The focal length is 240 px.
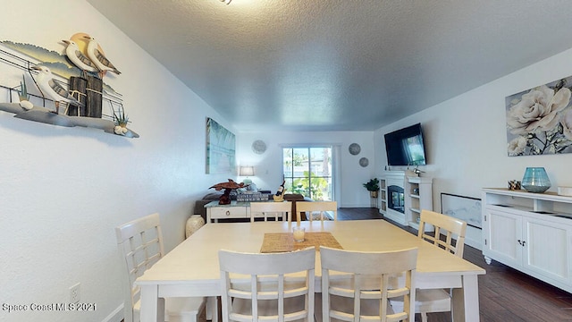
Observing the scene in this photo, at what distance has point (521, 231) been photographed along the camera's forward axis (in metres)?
2.54

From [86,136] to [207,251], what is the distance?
1.17 m

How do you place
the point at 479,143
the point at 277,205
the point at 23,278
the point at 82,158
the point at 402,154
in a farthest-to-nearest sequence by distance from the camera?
the point at 402,154 > the point at 479,143 > the point at 277,205 > the point at 82,158 > the point at 23,278

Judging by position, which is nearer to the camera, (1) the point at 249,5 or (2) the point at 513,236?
(1) the point at 249,5

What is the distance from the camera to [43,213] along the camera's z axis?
1.34 metres

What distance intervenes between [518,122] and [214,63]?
12.1ft

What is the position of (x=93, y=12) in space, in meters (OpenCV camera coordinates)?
(-1.37, -1.05, 1.70)

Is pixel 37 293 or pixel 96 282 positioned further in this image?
pixel 96 282

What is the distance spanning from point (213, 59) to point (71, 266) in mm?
2047

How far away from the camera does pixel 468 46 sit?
224 centimetres

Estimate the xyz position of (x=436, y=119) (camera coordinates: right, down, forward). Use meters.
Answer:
(2.82, -0.78, 4.47)

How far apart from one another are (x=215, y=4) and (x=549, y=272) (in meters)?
3.71

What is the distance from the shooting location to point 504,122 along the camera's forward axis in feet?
10.3

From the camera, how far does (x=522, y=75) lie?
2877 mm

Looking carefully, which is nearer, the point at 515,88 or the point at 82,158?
the point at 82,158

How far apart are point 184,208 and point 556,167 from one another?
14.5ft

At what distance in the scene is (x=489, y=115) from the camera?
132 inches

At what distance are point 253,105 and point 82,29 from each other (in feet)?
9.12

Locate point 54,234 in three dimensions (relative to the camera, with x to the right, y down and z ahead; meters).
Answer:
(-1.35, 0.43, 1.40)

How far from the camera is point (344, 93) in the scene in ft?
11.8

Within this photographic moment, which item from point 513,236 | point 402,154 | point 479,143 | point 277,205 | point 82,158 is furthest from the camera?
point 402,154

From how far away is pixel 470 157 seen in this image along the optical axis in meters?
3.71

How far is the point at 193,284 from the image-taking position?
3.49 ft
